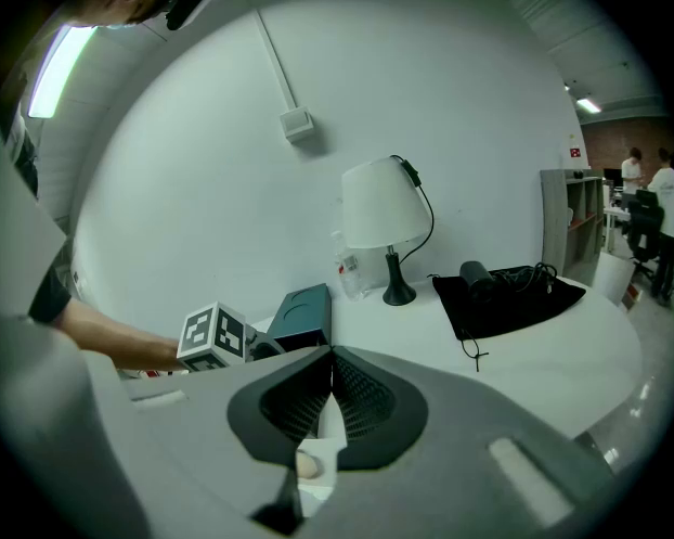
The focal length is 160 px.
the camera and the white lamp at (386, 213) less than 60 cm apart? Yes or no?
Yes
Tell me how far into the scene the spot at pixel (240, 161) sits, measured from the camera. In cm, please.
43.5 cm
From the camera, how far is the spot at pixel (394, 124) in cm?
38.5 cm
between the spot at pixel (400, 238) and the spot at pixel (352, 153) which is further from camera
The spot at pixel (352, 153)
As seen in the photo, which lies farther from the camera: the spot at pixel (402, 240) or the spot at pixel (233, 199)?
The spot at pixel (233, 199)
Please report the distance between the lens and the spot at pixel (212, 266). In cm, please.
56.3 cm
